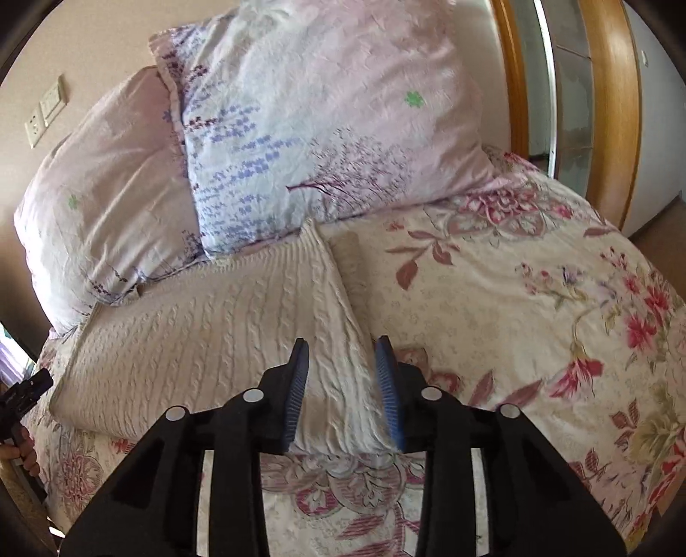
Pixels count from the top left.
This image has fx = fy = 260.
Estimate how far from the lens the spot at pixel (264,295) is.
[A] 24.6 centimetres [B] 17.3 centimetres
A
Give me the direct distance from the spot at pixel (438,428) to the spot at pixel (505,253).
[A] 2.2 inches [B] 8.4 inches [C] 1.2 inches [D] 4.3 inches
B
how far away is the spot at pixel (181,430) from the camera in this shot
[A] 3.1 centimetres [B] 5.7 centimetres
B
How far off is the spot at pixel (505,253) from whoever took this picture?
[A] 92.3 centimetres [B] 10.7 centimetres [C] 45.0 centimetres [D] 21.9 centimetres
D
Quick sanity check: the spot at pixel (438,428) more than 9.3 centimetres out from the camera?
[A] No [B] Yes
A
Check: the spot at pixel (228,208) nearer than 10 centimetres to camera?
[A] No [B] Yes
A
